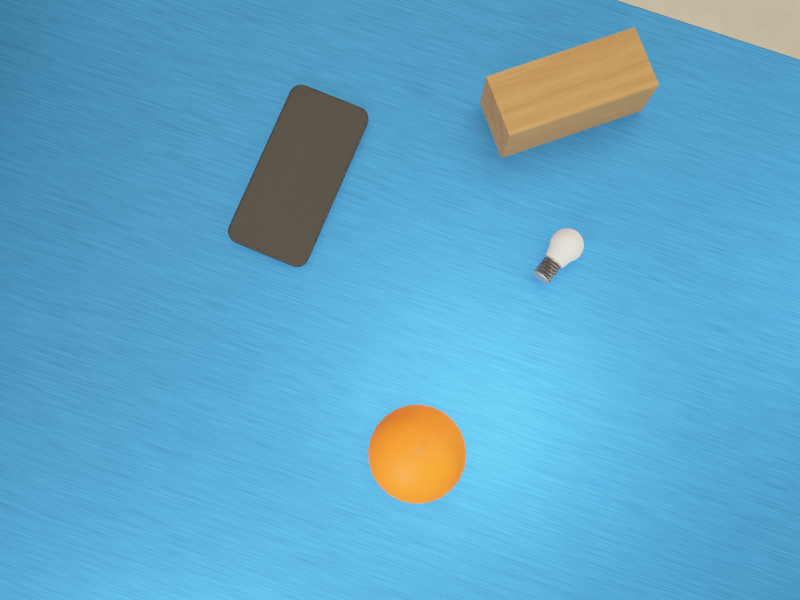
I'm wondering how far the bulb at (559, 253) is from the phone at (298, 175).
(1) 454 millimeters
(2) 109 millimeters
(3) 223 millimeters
(3)
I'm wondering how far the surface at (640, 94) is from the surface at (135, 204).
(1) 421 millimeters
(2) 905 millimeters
(1)
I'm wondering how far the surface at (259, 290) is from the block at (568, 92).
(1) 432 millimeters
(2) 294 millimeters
(2)
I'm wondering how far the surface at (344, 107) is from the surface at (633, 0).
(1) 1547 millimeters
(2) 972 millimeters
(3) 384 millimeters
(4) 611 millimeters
(2)
